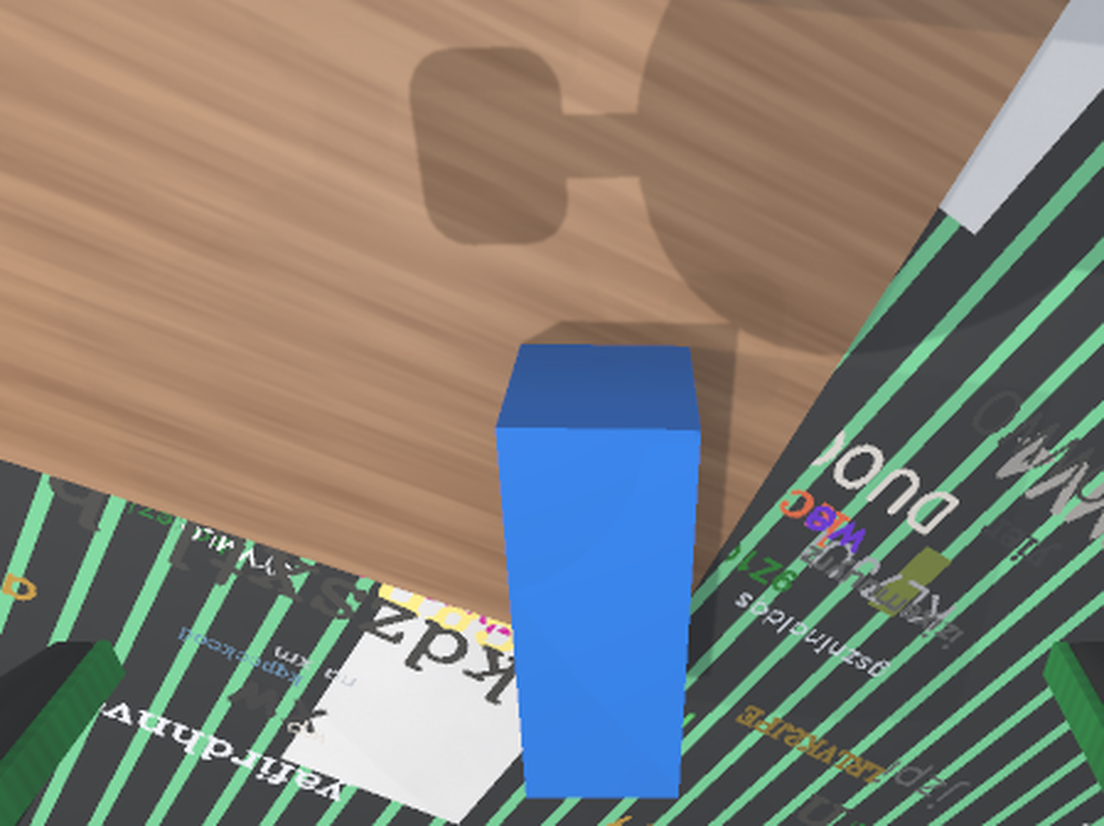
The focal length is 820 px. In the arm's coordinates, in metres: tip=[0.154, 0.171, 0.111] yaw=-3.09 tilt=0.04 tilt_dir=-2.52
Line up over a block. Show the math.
Block: pixel (601, 561)
Where the gripper would land: (609, 287)
Gap right in the picture ≈ -0.003 m
Gap up in the picture ≈ -0.049 m
Picture right, in the arm's axes = (cos(yaw), sin(yaw)) = (cos(-3.09), sin(-3.09)) = (-0.999, -0.052)
Picture up, in the arm's axes = (-sin(yaw), cos(yaw)) = (0.052, -0.999)
Move = gap right · picture right + gap up · picture up = -0.003 · (-0.999, -0.052) + (-0.049) · (0.052, -0.999) = (0.000, 0.049) m
New position = tip + move = (0.154, 0.171) + (0.000, 0.049) = (0.154, 0.220) m
Length of the move = √(0.000² + 0.049²) = 0.049 m
Lined up before moving (within 0.02 m)? 0.049 ≥ 0.02, so no
